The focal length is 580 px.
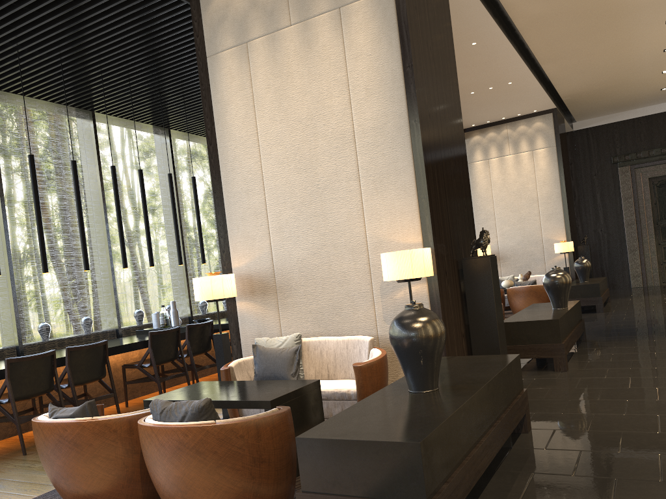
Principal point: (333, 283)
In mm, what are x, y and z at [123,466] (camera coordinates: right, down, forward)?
(-1128, 986, 3106)

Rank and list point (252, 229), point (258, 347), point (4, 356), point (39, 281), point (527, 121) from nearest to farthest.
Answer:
point (258, 347)
point (252, 229)
point (4, 356)
point (39, 281)
point (527, 121)

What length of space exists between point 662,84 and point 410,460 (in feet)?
42.4

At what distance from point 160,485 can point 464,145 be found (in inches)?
163

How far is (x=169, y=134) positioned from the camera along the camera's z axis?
31.4 feet

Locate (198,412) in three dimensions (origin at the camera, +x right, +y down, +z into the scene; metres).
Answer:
(-0.63, 0.60, 2.67)

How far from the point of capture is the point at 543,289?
1035 centimetres

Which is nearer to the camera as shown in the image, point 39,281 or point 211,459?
point 211,459

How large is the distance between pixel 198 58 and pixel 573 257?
958 centimetres

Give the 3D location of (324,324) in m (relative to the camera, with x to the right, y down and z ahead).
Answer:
(-0.08, 0.36, 5.02)

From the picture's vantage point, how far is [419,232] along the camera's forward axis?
4.54 m

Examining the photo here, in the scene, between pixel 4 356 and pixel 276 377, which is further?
pixel 4 356

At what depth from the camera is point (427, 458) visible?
2268mm

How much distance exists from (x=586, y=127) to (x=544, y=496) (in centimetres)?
1401

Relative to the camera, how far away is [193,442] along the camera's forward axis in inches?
103

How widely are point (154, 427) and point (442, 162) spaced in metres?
3.27

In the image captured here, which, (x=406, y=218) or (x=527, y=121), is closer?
(x=406, y=218)

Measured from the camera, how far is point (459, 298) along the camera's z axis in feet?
16.1

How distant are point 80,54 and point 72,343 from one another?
3.66 meters

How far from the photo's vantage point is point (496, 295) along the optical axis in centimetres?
486

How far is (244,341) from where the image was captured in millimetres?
5452

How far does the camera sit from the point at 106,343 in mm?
5730

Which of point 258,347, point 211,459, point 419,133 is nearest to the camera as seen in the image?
point 211,459
